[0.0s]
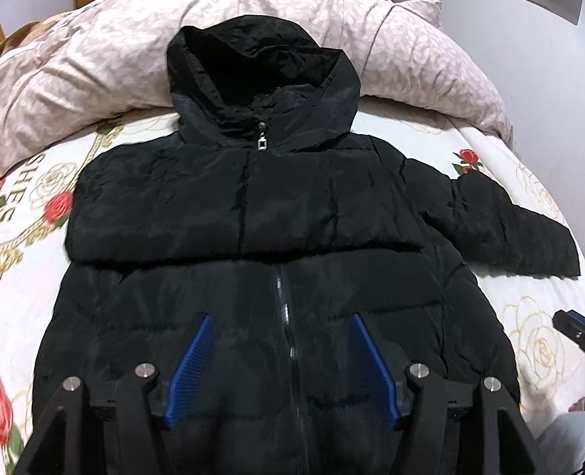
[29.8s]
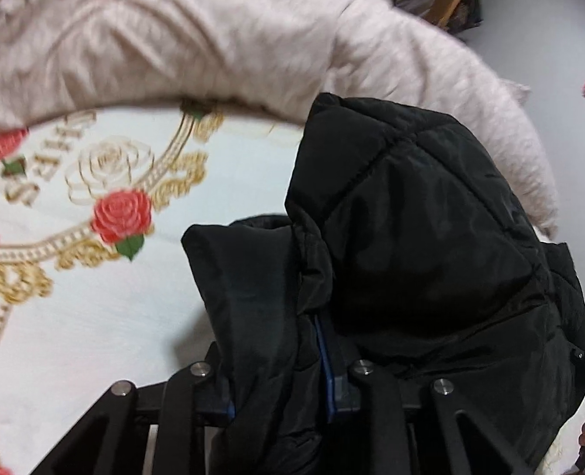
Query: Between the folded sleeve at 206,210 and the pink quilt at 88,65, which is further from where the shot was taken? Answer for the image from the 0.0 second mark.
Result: the pink quilt
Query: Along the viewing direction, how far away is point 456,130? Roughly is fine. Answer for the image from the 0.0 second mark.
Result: ~21 inches
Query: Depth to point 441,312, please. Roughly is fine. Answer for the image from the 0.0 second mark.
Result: ~9 inches
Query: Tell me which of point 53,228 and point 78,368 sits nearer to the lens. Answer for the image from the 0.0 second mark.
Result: point 78,368
